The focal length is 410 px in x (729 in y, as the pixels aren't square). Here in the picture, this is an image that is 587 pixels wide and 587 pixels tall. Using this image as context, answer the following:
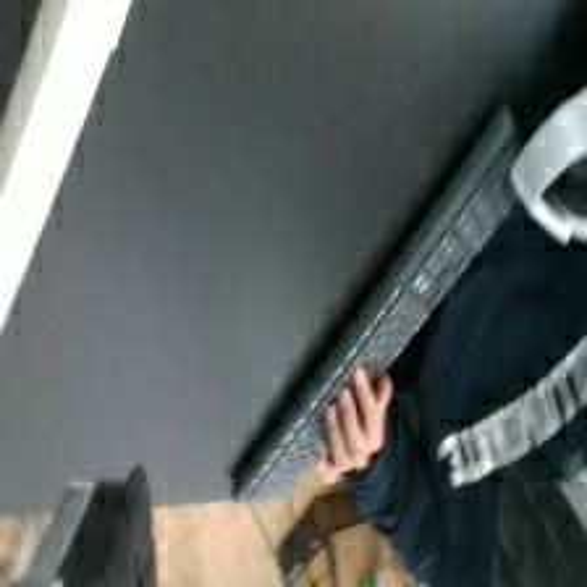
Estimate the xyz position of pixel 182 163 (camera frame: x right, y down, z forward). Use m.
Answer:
(-0.079, -0.048, 0.284)

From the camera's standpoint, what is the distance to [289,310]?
436mm

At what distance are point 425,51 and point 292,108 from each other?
11.9 centimetres

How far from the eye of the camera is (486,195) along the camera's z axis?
465 mm

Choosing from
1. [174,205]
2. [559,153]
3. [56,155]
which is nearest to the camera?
[56,155]

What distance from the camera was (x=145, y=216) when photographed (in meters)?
0.292

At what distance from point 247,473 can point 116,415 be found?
0.220 meters

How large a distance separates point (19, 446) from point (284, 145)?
0.866 feet

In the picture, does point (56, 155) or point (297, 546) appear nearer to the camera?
point (56, 155)

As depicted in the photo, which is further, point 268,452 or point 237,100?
point 268,452

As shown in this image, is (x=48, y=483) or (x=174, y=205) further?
(x=48, y=483)

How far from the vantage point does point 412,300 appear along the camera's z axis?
0.509 m

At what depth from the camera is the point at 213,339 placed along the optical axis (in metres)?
0.399

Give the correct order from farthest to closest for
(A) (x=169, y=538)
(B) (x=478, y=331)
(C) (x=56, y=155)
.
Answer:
(A) (x=169, y=538) > (B) (x=478, y=331) > (C) (x=56, y=155)

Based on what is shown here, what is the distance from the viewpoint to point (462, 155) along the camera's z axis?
442mm

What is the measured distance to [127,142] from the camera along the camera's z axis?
10.16 inches

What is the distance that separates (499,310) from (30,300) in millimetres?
734

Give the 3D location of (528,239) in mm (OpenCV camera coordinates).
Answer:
(417, -50, 752)

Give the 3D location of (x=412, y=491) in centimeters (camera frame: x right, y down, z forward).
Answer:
(23.7, 23.5, 85.5)

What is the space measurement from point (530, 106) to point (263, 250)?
31.4cm

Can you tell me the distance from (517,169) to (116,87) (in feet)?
1.207

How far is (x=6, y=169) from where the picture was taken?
0.205 m

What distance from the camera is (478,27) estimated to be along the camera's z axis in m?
0.355
